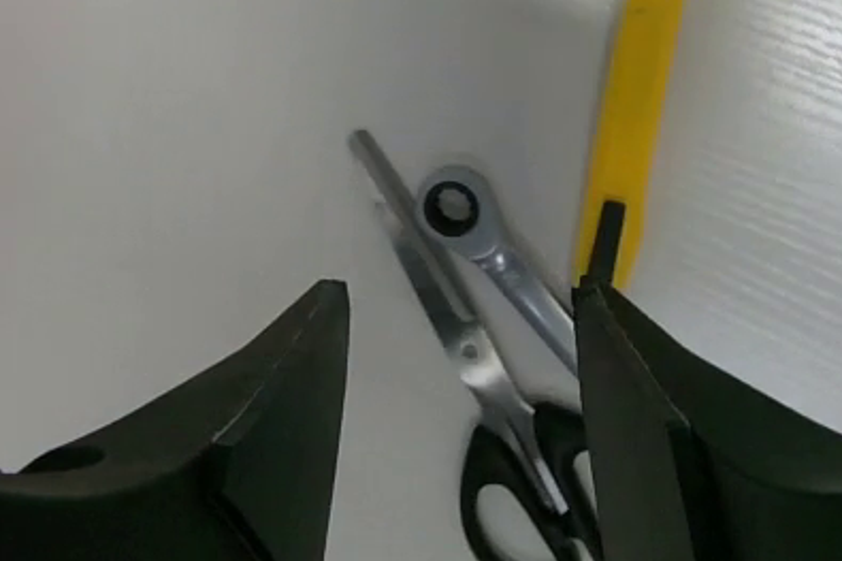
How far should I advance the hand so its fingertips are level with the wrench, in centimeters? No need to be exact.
7 cm
